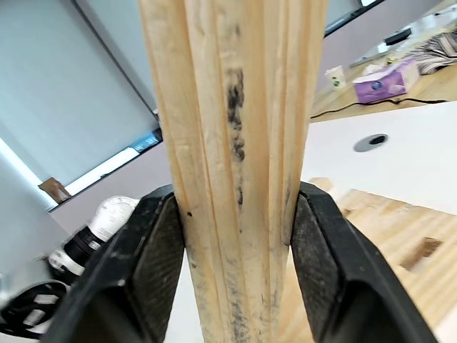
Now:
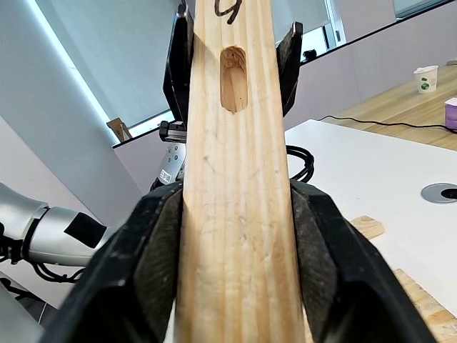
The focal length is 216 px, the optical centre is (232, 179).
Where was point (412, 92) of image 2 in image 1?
[328, 91]
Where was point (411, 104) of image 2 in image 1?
[328, 99]
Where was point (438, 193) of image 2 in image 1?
[367, 143]
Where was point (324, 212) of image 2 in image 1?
on the gripper
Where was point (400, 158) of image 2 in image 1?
[331, 133]
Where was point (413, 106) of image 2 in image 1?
[330, 99]
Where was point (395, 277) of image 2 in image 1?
on the gripper
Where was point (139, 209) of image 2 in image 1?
on the gripper
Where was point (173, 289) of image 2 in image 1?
on the gripper
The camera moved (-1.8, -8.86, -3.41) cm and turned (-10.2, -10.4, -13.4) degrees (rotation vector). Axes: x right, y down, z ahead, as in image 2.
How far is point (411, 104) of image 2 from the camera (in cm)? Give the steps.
Match in image 1: (328, 99)
Lens distortion: small
With the camera's turn undone = (328, 99) rotated by (10.2, 10.4, 13.4) degrees = (416, 75)
Disparity in y = 75 - 104 = -29 px
Pixels from centre = 75 - 179 = -104 px
Depth = (focal length * move down - pixels from centre * move ahead) / disparity = (216 * (-8.86) - (-104) * (-3.41)) / (-29) = (-1913.76 - 354.64) / (-29) = -2268.4 / (-29) = 78.2 cm
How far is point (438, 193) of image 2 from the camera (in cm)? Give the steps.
Match in image 1: (367, 143)
Lens distortion: small
With the camera's turn undone = (367, 143) rotated by (10.2, 10.4, 13.4) degrees = (447, 138)
Disparity in y = 138 - 193 = -55 px
Pixels from centre = 138 - 179 = -41 px
Depth = (focal length * move down - pixels from centre * move ahead) / disparity = (216 * (-8.86) - (-41) * (-3.41)) / (-55) = (-1913.76 - 139.81) / (-55) = -2053.57 / (-55) = 37.3 cm
